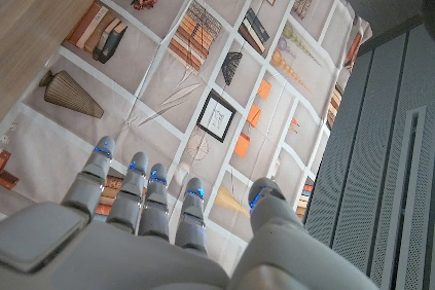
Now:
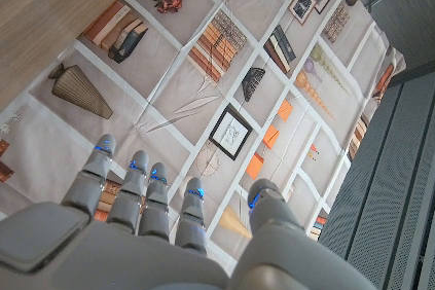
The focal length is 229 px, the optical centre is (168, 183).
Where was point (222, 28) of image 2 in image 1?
[197, 17]
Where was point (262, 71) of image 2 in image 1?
[239, 54]
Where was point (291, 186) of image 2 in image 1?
[277, 160]
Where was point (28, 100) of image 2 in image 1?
[22, 109]
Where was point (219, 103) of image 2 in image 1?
[202, 90]
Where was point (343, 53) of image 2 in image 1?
[313, 28]
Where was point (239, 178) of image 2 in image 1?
[228, 158]
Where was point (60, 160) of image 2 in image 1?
[60, 163]
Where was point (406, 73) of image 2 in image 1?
[376, 39]
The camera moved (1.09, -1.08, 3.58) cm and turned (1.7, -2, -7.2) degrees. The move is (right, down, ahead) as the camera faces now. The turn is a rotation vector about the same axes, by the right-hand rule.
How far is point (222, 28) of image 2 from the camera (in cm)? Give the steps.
Same point in image 1: (197, 17)
Lens distortion: small, but non-square pixels can throw off triangulation
Depth by eye ≈ 61.6 cm
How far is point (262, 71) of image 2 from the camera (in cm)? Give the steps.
Same point in image 1: (239, 54)
Lens distortion: small, but non-square pixels can throw off triangulation
Depth by eye ≈ 65.6 cm
